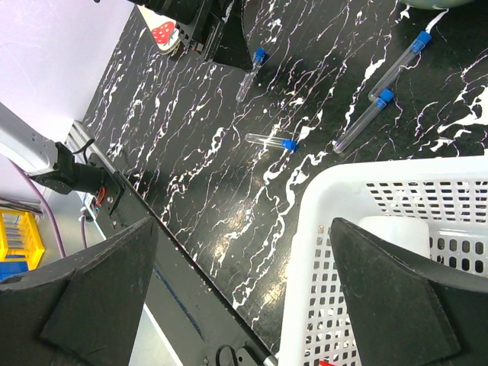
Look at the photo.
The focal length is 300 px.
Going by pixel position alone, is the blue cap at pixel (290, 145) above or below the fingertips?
above
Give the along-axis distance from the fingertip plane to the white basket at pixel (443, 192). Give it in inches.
2 inches
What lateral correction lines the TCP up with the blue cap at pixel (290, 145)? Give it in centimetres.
right by 6 centimetres
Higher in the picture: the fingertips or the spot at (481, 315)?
the fingertips
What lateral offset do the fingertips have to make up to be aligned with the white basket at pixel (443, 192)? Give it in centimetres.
right by 15 centimetres
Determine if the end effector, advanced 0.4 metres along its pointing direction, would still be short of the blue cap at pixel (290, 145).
no
